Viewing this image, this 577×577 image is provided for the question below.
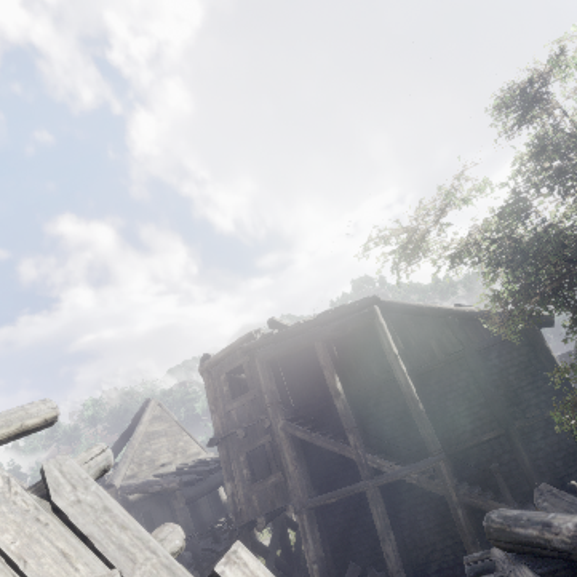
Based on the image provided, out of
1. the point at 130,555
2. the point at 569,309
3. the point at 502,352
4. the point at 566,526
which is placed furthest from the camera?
the point at 502,352

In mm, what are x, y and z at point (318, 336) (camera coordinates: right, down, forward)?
(1157, 1632, 18636)

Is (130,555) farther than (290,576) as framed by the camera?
No

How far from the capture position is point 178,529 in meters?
3.90

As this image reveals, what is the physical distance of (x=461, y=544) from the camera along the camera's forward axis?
18.1 meters

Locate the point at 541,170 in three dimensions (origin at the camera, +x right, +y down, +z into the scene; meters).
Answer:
(5.62, -2.62, 10.82)

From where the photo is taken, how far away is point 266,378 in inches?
742

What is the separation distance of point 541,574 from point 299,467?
1310 centimetres

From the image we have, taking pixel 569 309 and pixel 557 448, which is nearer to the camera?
pixel 569 309

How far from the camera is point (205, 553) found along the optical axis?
20535mm

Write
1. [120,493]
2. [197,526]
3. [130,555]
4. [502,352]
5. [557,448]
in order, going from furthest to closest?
[197,526]
[120,493]
[502,352]
[557,448]
[130,555]

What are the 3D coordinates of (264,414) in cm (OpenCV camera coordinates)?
(-76, 431, 1874)

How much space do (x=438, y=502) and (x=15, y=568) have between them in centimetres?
1783

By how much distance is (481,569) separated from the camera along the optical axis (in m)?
7.12

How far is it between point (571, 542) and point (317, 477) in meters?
15.2

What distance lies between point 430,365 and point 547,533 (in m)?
14.2

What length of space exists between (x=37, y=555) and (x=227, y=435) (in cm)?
1607

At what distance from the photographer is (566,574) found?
17.7ft

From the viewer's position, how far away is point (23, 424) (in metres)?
4.05

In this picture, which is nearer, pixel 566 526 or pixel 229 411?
pixel 566 526

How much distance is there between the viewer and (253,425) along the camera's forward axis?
1885 centimetres

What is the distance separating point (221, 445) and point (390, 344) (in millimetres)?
6876

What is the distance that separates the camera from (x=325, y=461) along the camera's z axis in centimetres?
1988
